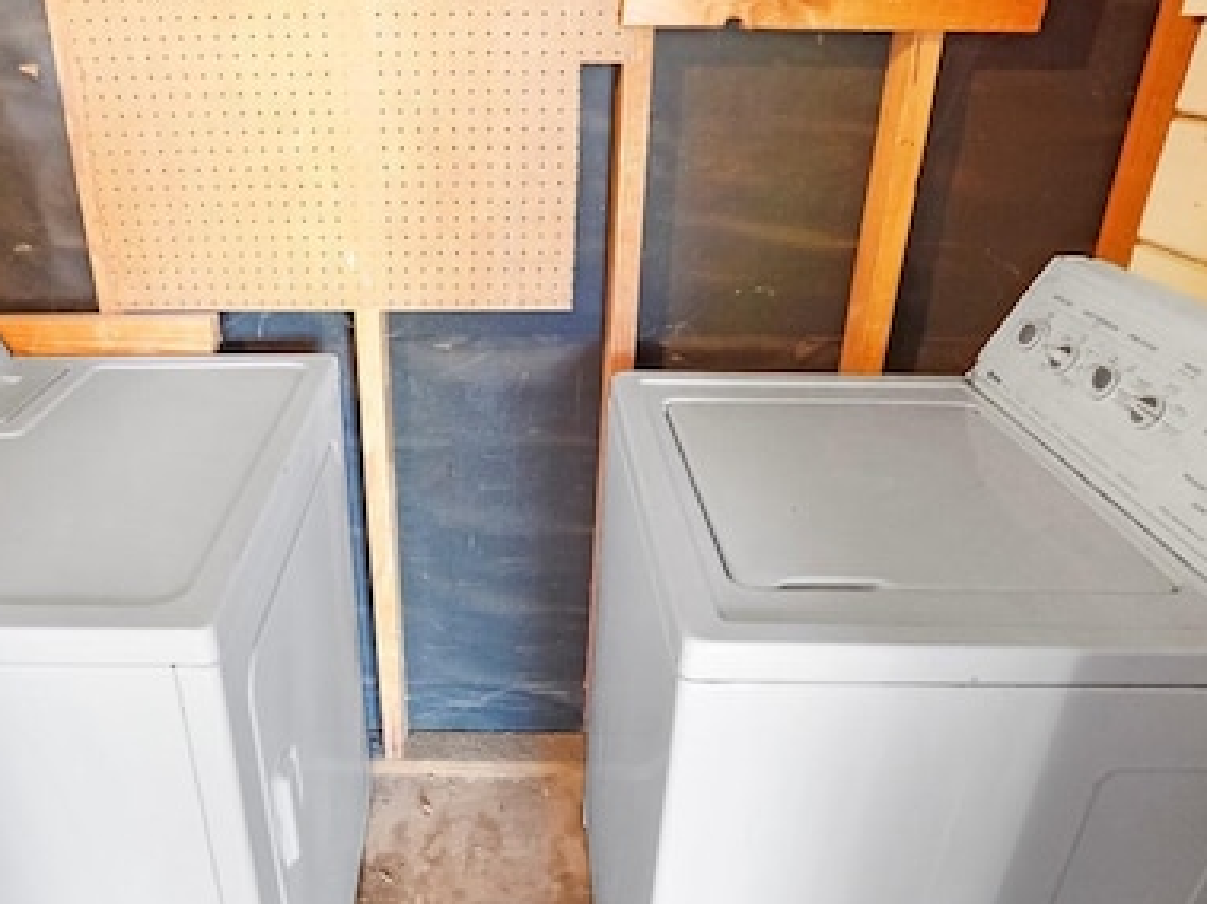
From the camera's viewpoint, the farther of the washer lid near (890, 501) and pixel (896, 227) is pixel (896, 227).
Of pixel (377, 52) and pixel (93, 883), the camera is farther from pixel (377, 52).
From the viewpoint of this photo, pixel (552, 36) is 1.6 metres away.
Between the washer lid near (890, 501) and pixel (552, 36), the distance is 0.8 metres.
